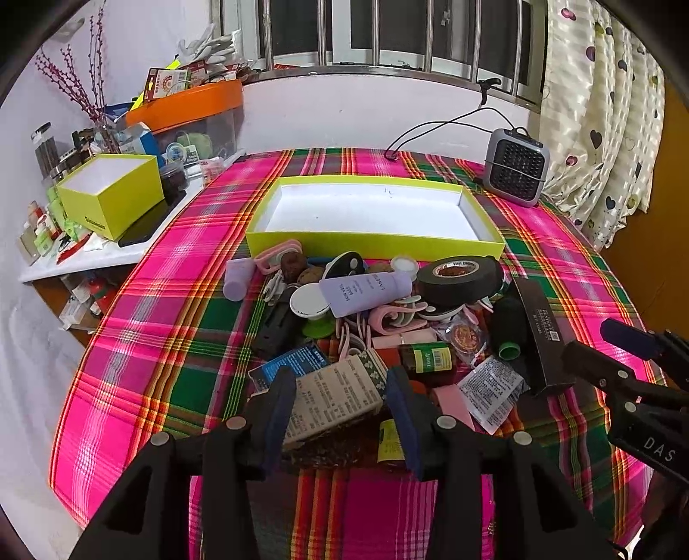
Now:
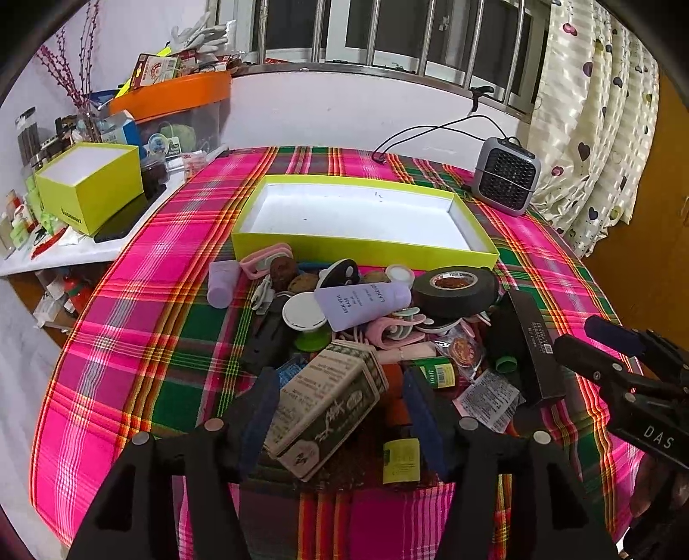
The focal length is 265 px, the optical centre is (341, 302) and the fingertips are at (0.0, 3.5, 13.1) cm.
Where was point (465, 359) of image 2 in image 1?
[467, 346]
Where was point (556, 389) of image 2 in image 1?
[563, 377]
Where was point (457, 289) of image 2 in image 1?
[458, 276]
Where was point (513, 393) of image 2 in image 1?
[516, 380]
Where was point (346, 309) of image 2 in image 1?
[348, 297]
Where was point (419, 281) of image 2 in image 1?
[423, 271]
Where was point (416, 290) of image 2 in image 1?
[419, 280]
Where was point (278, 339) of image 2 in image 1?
[286, 326]
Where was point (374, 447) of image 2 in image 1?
[371, 426]
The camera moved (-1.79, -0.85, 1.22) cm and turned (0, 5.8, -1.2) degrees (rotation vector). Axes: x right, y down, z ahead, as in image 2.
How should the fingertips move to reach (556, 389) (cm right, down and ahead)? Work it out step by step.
Match in image 1: (563, 377)
Lens distortion: too large to triangulate
Depth by eye ≈ 15.5 cm
Right of the camera ≈ 17.6 cm
Down from the camera ≈ 7.1 cm
Offset = (right, down, depth) − fingertips = (17.6, 7.1, 15.5) − (0.0, 3.5, 13.1) = (17.6, 3.6, 2.4) cm
Would the fingertips close on that exact spot? no
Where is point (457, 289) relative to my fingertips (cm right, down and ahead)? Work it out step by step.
Match in image 1: (458, 276)
Lens distortion: small
With the camera's turn undone = (458, 276) rotated by (0, -5.8, 1.2) degrees = (428, 279)
Disparity in x = 428 − 457 = -29 px
Pixels from centre = 428 − 341 = 87 px
Depth = (focal length × move right − pixels from centre × move ahead) ÷ disparity = (265 × (-1.79) − 87 × 1.22) ÷ (-29) = (-474.35 − 106.14) ÷ (-29) = -580.49 ÷ (-29) = 20.0 cm
Right of the camera ≈ 9.4 cm
Down from the camera ≈ -1.0 cm
Offset = (right, down, depth) − fingertips = (9.4, -1.0, 20.0) − (0.0, 3.5, 13.1) = (9.4, -4.5, 6.9) cm
Would the fingertips close on that exact spot? no
